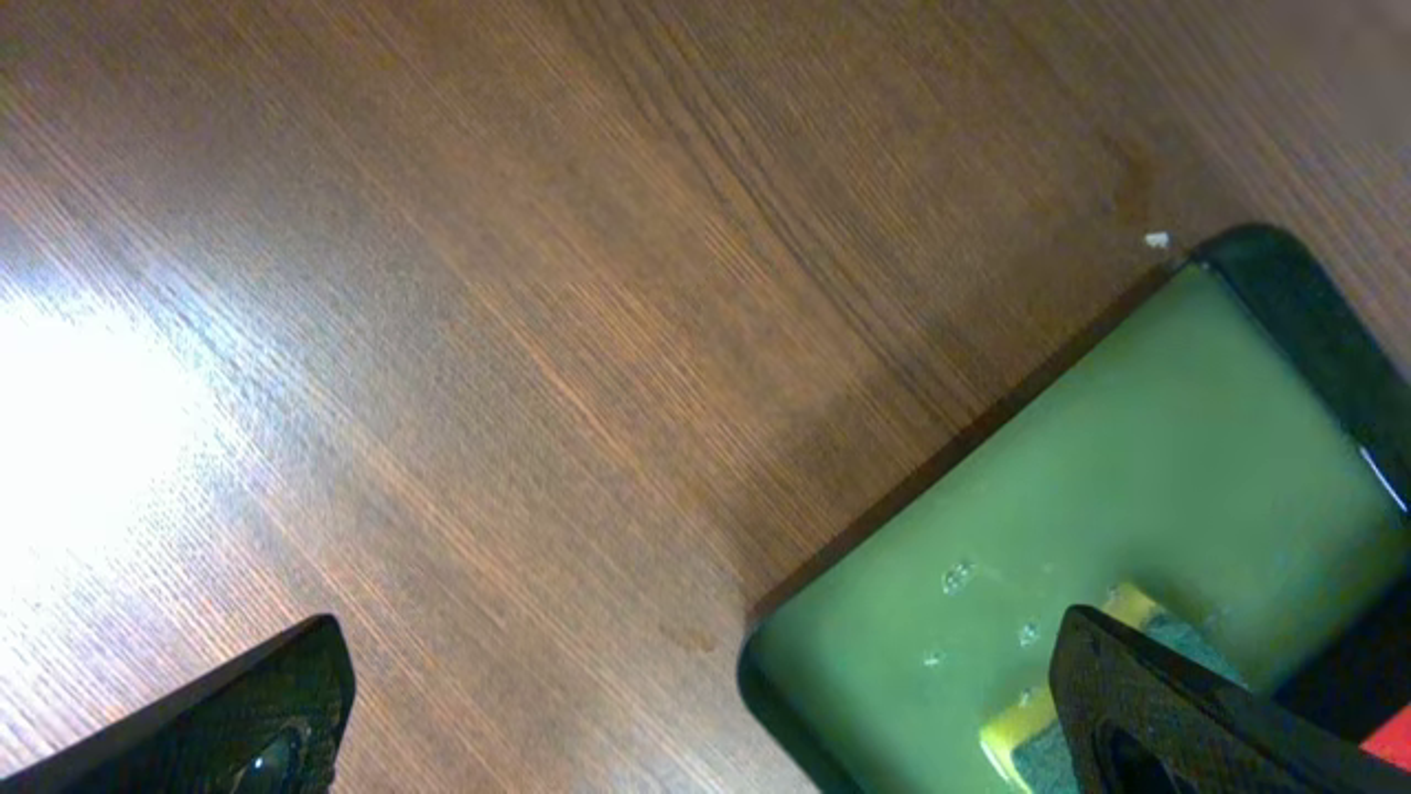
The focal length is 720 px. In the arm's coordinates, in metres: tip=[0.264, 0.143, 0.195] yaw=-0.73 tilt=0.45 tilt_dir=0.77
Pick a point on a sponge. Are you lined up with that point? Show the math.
Sponge: pixel (1026, 724)
Spot straight below the gripper: (689, 477)
Error right in the picture ≈ 0.140 m
Error up in the picture ≈ -0.101 m
Picture right, in the arm's axes = (cos(yaw), sin(yaw)) = (cos(-0.73), sin(-0.73)) = (0.745, -0.667)
Picture up, in the arm's axes = (-sin(yaw), cos(yaw)) = (0.667, 0.745)
Move = error right · picture right + error up · picture up = 0.140 · (0.745, -0.667) + (-0.101) · (0.667, 0.745) = (0.037, -0.169) m
Goal = tip + move = (0.264, 0.143) + (0.037, -0.169) = (0.301, -0.026) m
Distance to move = √(0.037² + (-0.169)²) = 0.173 m
Lined up (within 0.02 m)? 0.173 ≥ 0.02, so no
